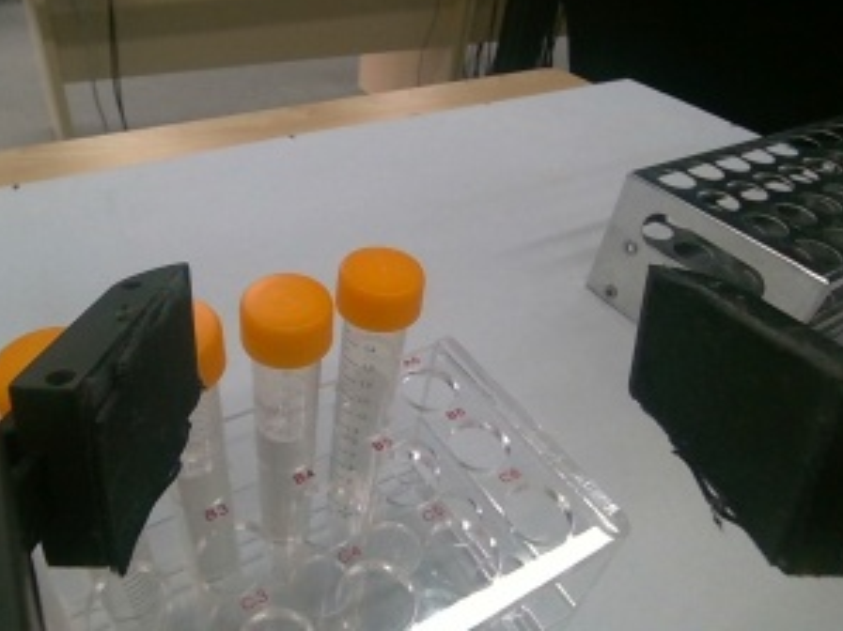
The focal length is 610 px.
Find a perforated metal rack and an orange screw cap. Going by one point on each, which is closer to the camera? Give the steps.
Perforated metal rack: pixel (757, 215), depth: about 28.1 cm
Orange screw cap: pixel (288, 300), depth: about 13.5 cm
Compare the depths: 13.5 < 28.1
Answer: orange screw cap
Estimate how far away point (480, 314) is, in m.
0.33
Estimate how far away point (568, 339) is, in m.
0.32
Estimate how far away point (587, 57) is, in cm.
147.5
